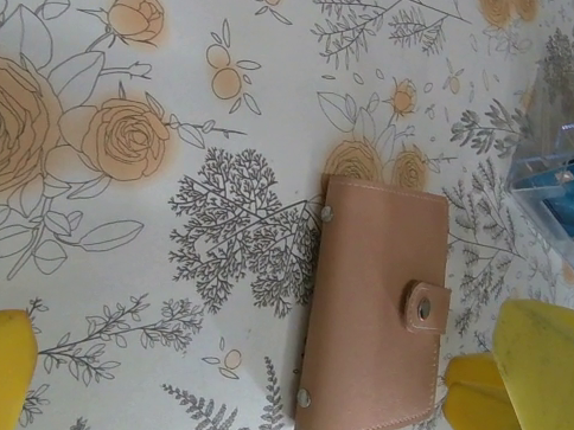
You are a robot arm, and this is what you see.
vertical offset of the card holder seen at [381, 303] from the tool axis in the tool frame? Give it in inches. The gripper should go 2.6 inches down.
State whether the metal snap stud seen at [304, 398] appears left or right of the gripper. Easy: right.
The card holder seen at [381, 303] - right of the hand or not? Yes.
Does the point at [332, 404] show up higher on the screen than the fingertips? No.
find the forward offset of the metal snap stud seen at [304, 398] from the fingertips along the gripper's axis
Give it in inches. That'd be 2.0 inches.
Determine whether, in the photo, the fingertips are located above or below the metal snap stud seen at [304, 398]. The fingertips appear above the metal snap stud seen at [304, 398] in the photo.
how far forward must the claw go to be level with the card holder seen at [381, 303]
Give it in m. 0.077 metres in the pointing direction.
